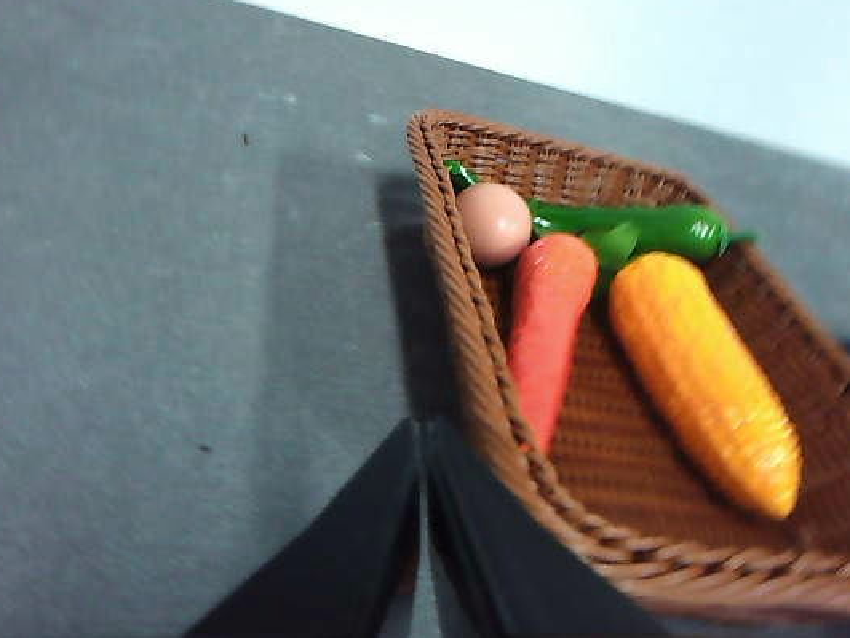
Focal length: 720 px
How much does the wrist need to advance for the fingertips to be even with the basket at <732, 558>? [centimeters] The approach-axis offset between the TCP and the basket at <732, 558> is 6.0 cm.
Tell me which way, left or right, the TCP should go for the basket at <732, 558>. Aligning the TCP with the basket at <732, 558> requires a shift to the right.
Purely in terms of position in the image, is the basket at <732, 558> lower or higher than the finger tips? In the image, the basket at <732, 558> appears lower than the finger tips.
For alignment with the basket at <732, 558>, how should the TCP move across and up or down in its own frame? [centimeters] The alignment correction needed for the basket at <732, 558> in the gripper frame is 8.7 cm right and 8.1 cm down.
